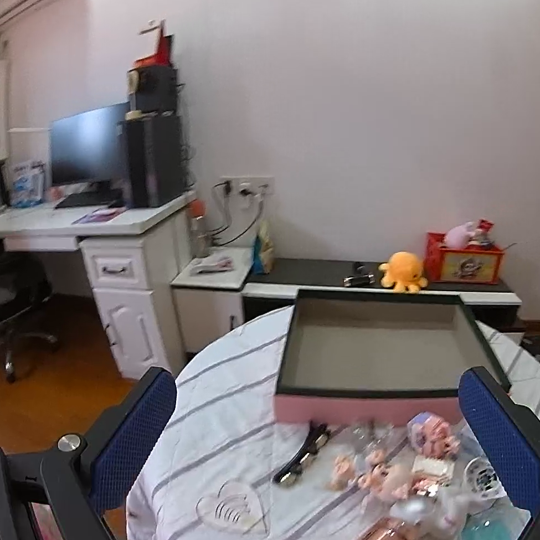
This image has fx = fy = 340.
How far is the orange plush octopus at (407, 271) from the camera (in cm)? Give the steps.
True size ≈ 17.3 cm
Endpoints: (382, 275), (423, 270)
Size in the image = √((423 - 382)² + (275 - 270)²) = 41 px
Depth = focal length · true size / size in the image = 340 · 17.3 / 41 = 143.5 cm
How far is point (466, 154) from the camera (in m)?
1.42
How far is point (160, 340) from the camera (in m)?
1.25
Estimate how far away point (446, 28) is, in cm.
118.9
